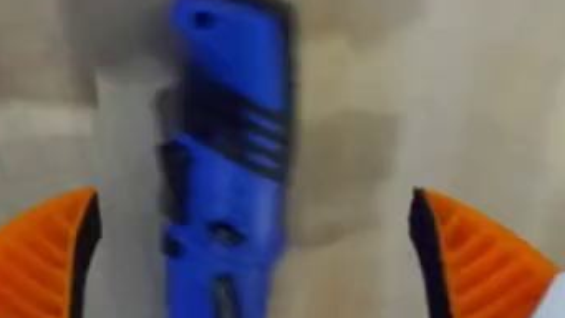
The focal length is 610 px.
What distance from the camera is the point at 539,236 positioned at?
36.3 centimetres

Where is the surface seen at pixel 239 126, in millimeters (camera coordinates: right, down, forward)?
(-15, -11, 213)

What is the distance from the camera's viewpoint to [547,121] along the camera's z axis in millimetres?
316

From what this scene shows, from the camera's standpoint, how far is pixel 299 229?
300 millimetres

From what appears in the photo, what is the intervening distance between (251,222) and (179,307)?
0.06 m

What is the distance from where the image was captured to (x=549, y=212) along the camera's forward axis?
0.35 metres

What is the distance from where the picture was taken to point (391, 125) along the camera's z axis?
28.5cm

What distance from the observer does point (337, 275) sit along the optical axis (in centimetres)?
32.5

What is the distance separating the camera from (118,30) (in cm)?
22.2

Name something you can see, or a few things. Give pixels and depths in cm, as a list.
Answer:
- blue screwdriver (219, 222): 23.2 cm

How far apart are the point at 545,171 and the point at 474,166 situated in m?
0.05

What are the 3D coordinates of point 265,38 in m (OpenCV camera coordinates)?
(-0.006, -0.039, 0.201)

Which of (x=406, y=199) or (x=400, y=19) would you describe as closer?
(x=400, y=19)

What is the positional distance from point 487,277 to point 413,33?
4.90 inches

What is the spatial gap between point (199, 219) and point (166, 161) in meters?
0.03

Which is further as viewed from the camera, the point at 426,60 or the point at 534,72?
the point at 534,72

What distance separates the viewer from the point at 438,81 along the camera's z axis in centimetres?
28.1

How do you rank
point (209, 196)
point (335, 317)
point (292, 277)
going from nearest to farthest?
1. point (209, 196)
2. point (292, 277)
3. point (335, 317)
